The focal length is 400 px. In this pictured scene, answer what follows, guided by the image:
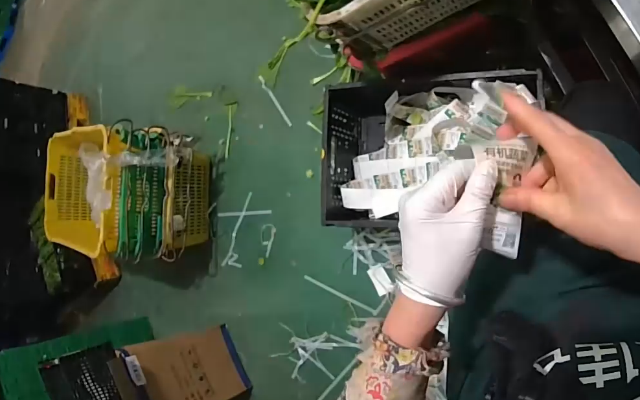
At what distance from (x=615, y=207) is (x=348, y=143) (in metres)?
1.045

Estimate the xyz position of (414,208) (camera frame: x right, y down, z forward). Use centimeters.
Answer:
(6.4, 0.6, 26.5)

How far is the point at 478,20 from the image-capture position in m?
0.840

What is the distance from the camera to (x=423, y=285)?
269 mm

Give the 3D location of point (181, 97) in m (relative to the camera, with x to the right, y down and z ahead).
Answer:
(-0.661, -0.448, 1.725)

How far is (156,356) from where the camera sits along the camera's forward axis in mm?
1270

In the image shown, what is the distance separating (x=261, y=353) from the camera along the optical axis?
153.3cm

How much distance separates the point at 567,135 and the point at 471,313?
0.718 feet

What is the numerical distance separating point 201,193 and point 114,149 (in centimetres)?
46.5

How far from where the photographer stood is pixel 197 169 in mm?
1550

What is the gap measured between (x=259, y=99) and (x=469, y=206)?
133.3cm

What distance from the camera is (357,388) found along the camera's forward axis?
1.015ft

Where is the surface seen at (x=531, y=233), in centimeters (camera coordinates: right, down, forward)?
(21.2, 3.7, 36.2)

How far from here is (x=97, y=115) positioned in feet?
7.295

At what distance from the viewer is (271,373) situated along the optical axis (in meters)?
1.484

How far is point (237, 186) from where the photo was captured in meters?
1.533
